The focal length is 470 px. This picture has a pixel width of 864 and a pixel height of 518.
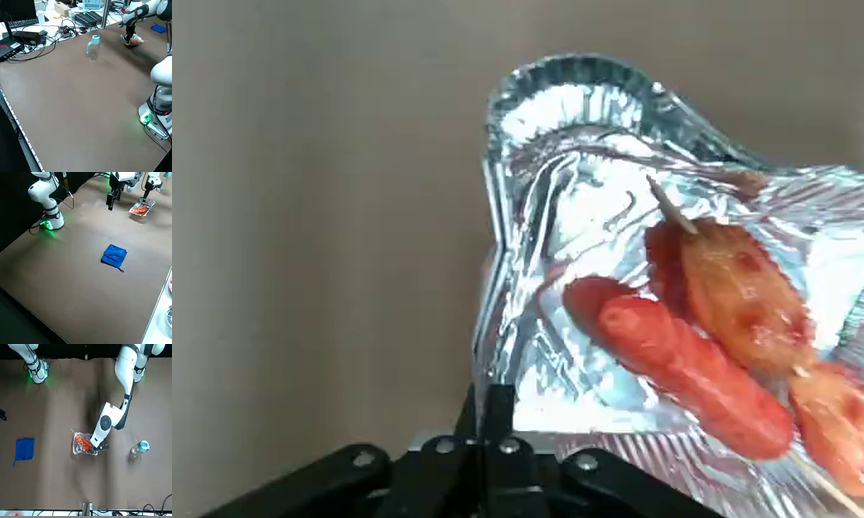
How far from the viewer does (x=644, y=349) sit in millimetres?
159

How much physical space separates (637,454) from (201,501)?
19.9 centimetres

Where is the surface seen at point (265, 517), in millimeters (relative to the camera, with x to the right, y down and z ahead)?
(-46, 47, 85)

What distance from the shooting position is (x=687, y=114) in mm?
171

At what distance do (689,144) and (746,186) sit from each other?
26 millimetres

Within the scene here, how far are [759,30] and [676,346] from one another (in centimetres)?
13.3

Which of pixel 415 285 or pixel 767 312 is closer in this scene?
pixel 767 312

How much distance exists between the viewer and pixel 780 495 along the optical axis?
0.158 m

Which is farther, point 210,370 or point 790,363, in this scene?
point 210,370

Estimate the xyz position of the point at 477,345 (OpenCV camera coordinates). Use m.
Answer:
(-0.014, 0.031, 0.167)

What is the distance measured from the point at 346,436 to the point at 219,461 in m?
0.058

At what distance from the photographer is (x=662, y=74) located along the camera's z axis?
188mm

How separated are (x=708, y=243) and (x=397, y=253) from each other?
0.400 feet

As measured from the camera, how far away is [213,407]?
20.5cm

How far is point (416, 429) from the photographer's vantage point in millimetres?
215

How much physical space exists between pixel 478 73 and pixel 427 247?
7.3 cm

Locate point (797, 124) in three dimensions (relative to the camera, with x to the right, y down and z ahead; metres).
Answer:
(0.118, -0.057, 0.197)

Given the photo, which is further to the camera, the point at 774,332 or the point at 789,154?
the point at 789,154

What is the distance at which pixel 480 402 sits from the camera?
0.136 m

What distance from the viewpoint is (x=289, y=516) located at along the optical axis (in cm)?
8.6

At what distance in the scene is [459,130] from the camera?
188 mm
